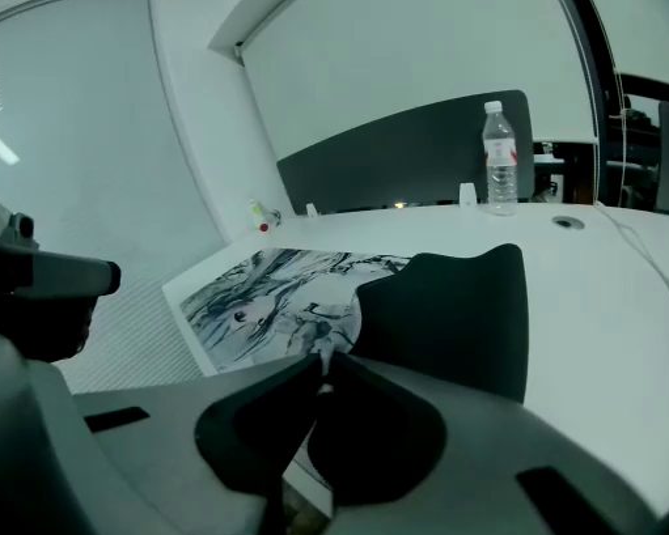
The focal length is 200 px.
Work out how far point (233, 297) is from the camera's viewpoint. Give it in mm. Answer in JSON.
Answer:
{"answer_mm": 371}
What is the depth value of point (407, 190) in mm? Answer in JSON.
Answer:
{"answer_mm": 499}
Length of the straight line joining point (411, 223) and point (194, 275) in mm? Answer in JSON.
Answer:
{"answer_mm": 690}
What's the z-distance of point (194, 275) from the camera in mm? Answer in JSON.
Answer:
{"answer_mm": 593}
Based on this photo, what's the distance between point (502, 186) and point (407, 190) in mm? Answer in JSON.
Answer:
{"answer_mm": 239}
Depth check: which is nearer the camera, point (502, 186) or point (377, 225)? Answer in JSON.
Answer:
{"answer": "point (502, 186)"}
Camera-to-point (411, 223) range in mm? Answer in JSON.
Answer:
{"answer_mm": 433}
